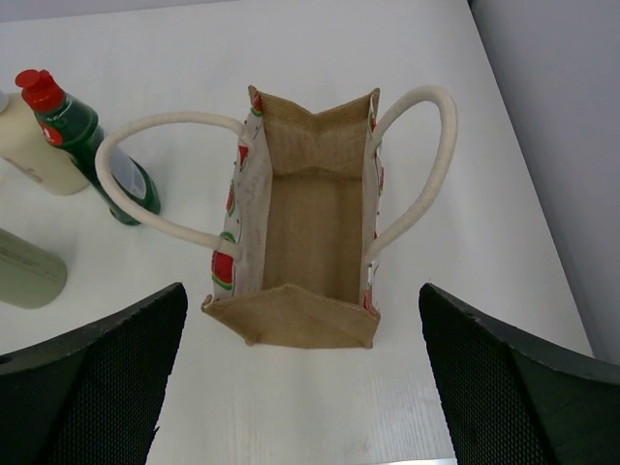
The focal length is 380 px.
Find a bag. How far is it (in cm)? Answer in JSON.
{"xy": [297, 247], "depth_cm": 45.5}
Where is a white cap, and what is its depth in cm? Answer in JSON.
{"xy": [3, 104], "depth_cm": 39.3}
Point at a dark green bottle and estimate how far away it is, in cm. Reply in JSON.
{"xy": [68, 121], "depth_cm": 34.0}
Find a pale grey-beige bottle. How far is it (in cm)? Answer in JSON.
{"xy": [33, 273], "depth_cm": 41.0}
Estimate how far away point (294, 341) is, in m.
0.398
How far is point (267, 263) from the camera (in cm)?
44.9
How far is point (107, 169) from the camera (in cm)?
29.7
